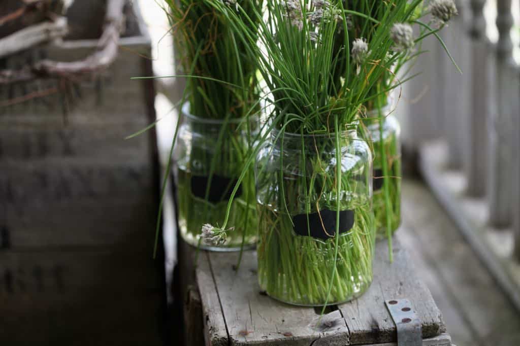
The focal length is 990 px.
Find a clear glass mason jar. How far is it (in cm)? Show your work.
Position in the image: (315, 217)
Edge pixels: (313, 135), (315, 305)
Apparent span = sqrt((315 - 313)**2 + (305 - 135)**2) = 170 px
True span ~ 16.9 cm
Distance from the camera = focal length * true span / apparent span = 990 * 16.9 / 170 = 98.4 cm
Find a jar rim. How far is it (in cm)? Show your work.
Position in the image: (318, 135)
Edge pixels: (273, 135), (356, 130)
Apparent span = sqrt((356 - 273)**2 + (135 - 130)**2) = 83 px
True span ~ 8.1 cm
Distance from the camera = focal length * true span / apparent span = 990 * 8.1 / 83 = 96.6 cm
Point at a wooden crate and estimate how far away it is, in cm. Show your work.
Position in the image: (301, 325)
Edge pixels: (187, 304), (438, 310)
Apparent span = sqrt((438 - 187)**2 + (310 - 304)**2) = 251 px
True span ~ 25.7 cm
Distance from the camera = focal length * true span / apparent span = 990 * 25.7 / 251 = 101.4 cm
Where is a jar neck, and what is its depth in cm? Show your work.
Position in the image: (312, 139)
Edge pixels: (272, 141), (357, 137)
Apparent span = sqrt((357 - 272)**2 + (141 - 137)**2) = 85 px
True span ~ 8.3 cm
Distance from the camera = focal length * true span / apparent span = 990 * 8.3 / 85 = 96.7 cm
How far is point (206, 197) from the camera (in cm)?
109.4
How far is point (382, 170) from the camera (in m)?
1.11
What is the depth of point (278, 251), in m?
1.00
